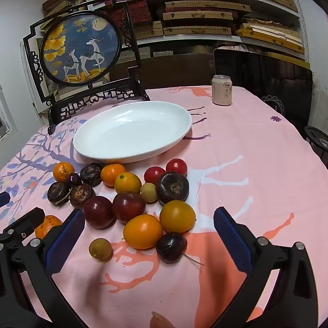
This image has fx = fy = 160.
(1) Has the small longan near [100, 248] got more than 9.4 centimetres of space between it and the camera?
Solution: yep
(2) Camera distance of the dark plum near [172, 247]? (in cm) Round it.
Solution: 13
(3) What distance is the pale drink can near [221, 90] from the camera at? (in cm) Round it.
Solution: 40
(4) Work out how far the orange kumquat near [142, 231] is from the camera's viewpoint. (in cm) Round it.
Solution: 14
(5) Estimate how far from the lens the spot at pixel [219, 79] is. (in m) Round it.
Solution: 0.39
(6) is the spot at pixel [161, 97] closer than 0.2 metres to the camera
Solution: nope
